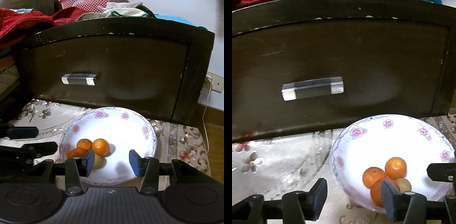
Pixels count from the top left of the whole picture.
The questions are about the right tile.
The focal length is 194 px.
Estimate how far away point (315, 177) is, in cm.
27.2
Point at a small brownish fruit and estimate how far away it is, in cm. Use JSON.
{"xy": [404, 184], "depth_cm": 22.8}
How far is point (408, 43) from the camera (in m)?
0.261
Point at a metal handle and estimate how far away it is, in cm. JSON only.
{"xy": [312, 87], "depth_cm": 26.3}
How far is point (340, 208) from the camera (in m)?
0.237
